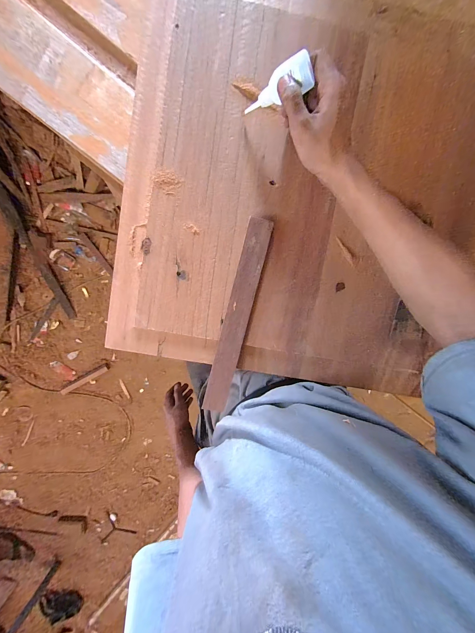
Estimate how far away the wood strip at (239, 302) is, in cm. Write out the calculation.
Opposite edges: (263, 217), (213, 411)
Physical span ~ 28.7 cm
Apparent span = sqrt((263 - 213)**2 + (411 - 217)**2) = 200 px
Focal length ~ 260 px
Depth = focal length * physical span / apparent span = 260 * 28.7 / 200 = 37.3 cm
